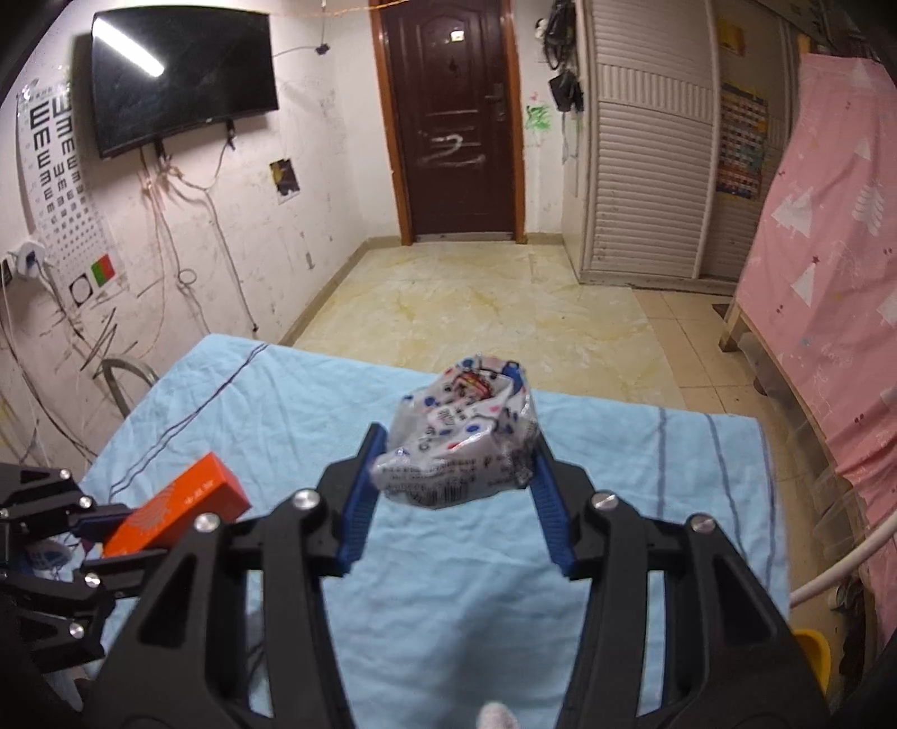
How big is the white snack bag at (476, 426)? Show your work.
Physical span ≈ 4.8 cm
Endpoints: (387, 448), (535, 413)
Apparent span = √((535 − 387)² + (448 − 413)²) = 152 px
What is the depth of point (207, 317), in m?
1.05
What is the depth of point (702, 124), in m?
1.12
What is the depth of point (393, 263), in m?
2.27
